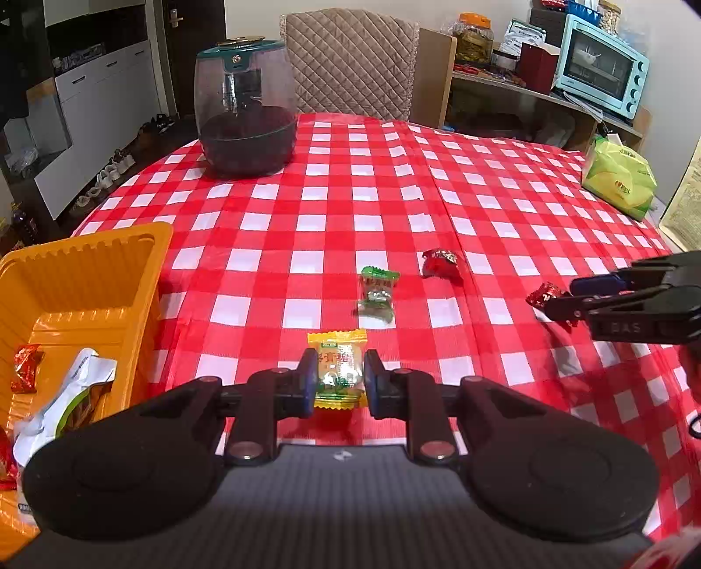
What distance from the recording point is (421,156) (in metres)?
0.43

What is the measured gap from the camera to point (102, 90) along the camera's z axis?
5.148 feet

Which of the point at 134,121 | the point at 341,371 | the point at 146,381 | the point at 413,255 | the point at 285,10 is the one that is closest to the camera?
the point at 341,371

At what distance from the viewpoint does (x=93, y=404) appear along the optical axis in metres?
0.17

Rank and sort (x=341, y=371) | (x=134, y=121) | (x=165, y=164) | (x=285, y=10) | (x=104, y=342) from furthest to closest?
(x=134, y=121) > (x=285, y=10) > (x=165, y=164) > (x=104, y=342) > (x=341, y=371)

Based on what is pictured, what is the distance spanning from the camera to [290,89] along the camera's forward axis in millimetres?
336

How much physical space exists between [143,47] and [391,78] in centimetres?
248.4

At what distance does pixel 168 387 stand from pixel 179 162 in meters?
0.36

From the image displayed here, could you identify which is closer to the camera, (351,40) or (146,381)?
(146,381)

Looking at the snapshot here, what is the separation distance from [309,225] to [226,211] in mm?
93

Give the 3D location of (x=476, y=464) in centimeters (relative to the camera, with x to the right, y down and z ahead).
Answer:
(2.6, 3.7, 5.2)

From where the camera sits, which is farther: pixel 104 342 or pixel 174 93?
pixel 174 93

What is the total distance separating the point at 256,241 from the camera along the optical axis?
0.30m

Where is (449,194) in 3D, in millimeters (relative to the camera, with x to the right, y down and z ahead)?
(129, -99, 370)

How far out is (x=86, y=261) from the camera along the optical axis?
211 mm

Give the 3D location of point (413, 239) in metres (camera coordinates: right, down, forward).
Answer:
(0.069, -0.036, 0.309)

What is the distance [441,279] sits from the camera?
275 mm

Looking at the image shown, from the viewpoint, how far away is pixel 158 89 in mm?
2306

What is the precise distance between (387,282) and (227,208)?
0.638 feet

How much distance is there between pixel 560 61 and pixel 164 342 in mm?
1256

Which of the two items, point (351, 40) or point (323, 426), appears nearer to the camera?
point (323, 426)

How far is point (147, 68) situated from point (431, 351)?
3.15 metres

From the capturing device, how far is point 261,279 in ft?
0.88
